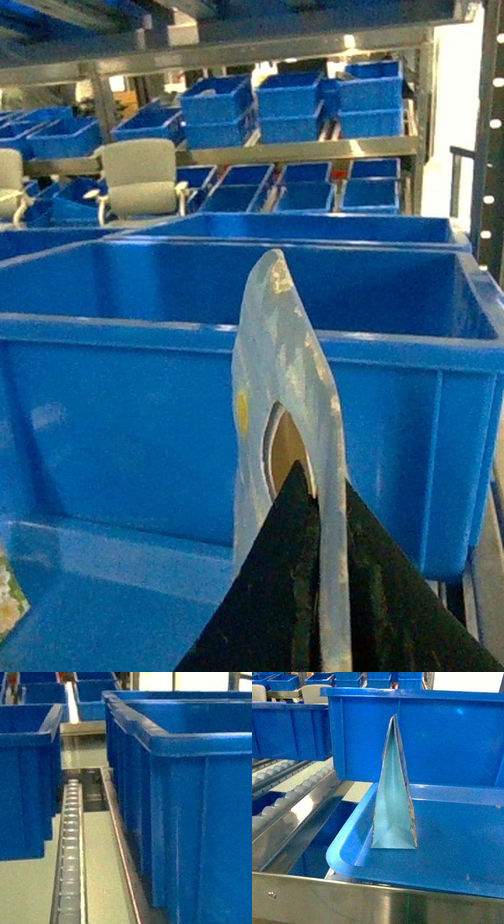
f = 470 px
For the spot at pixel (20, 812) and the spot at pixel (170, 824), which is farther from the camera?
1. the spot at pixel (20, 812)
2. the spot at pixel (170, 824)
1
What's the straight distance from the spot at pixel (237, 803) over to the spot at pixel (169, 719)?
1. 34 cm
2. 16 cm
1
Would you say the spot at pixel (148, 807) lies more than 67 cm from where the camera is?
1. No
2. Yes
1
